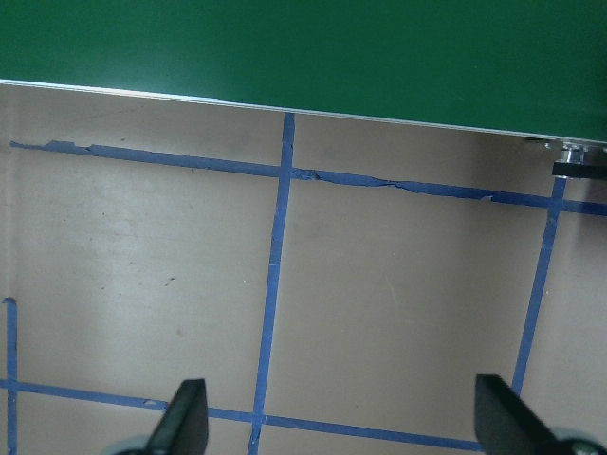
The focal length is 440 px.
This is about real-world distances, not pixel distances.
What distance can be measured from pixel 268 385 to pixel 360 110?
269 mm

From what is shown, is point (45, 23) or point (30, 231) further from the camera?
point (30, 231)

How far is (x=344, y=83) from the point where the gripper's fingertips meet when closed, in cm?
21.7

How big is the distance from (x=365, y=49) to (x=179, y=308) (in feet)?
0.910

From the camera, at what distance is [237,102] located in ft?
1.025

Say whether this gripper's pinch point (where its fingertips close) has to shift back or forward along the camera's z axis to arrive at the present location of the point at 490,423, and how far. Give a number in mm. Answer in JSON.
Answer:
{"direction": "back", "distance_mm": 28}

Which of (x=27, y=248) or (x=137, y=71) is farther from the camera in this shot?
(x=27, y=248)

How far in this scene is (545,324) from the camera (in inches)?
15.79

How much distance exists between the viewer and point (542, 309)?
0.399 m

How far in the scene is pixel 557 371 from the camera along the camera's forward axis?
16.04 inches

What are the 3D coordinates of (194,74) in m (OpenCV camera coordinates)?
(-0.078, -0.108, 0.311)

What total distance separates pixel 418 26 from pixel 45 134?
1.073 feet

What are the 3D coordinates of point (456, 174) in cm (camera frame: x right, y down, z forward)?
(13.1, -4.6, 38.3)

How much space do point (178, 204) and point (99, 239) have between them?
0.083 meters

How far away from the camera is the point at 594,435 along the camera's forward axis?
0.416 metres

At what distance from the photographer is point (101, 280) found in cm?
41.3

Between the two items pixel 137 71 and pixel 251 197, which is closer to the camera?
pixel 137 71

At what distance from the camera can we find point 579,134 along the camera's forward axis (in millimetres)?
304

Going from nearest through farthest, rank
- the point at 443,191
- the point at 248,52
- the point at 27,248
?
the point at 248,52 → the point at 443,191 → the point at 27,248

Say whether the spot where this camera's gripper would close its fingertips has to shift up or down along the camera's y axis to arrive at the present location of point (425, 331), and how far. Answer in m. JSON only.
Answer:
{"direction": "down", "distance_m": 0.038}

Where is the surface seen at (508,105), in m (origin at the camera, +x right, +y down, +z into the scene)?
(0.141, -0.084, 0.305)

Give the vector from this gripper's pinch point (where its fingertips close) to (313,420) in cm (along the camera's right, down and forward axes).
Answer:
(-0.4, 12.9, 26.6)

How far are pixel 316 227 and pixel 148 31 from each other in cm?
20.3

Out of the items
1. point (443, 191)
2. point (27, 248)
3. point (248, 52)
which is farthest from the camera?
point (27, 248)

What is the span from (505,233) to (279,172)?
20.6 cm

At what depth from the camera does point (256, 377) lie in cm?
42.2

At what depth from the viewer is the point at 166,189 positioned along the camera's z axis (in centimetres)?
39.6
